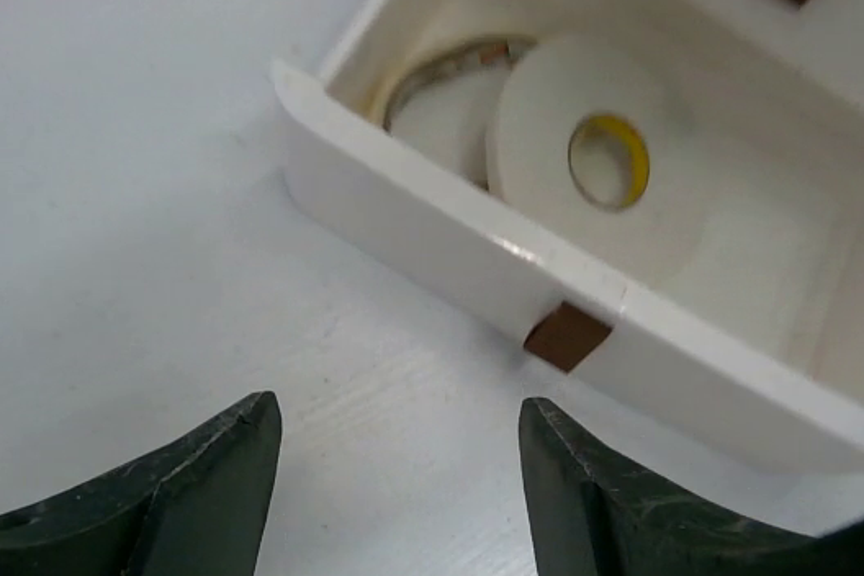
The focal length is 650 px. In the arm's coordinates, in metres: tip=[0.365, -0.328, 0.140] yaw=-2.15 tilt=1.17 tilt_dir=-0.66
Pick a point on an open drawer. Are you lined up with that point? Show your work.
Open drawer: pixel (449, 251)
Spot straight below the gripper: (357, 457)
Error right in the picture ≈ 0.028 m
Error up in the picture ≈ 0.071 m
Picture right, in the arm's axes = (cos(yaw), sin(yaw)) = (cos(-2.15), sin(-2.15)) = (-0.547, -0.837)
Picture up, in the arm's axes = (-sin(yaw), cos(yaw)) = (0.837, -0.547)
Move = error right × picture right + error up × picture up = 0.028 × (-0.547, -0.837) + 0.071 × (0.837, -0.547) = (0.044, -0.062) m
Target = tip + move = (0.365, -0.328) + (0.044, -0.062) = (0.409, -0.390) m
Length of the move = √(0.044² + (-0.062)²) = 0.076 m
Lined up (within 0.02 m)? 0.076 ≥ 0.02, so no
